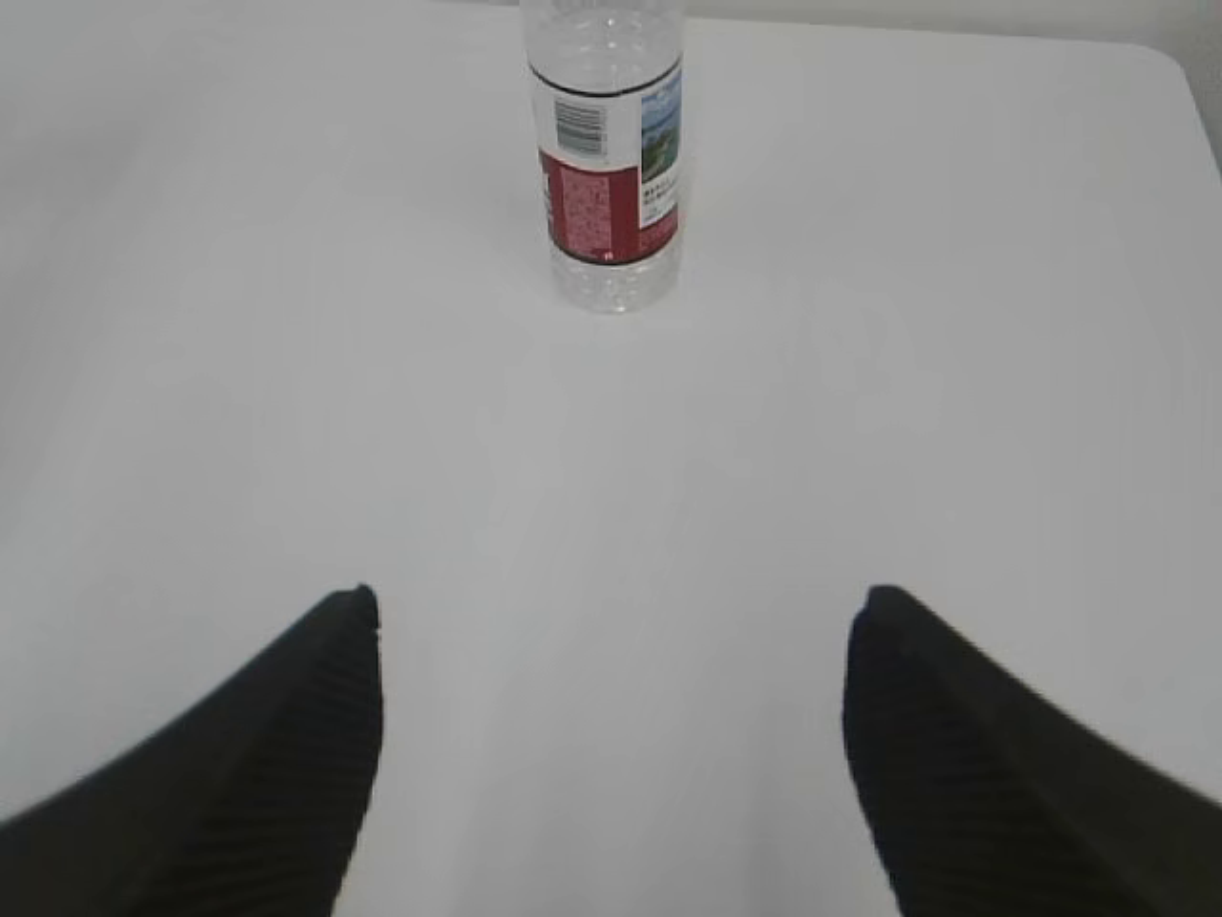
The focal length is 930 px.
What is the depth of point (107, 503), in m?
0.368
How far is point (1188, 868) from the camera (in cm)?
6.3
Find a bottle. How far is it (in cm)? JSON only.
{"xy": [604, 58], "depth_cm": 33.2}
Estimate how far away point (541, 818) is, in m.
0.294
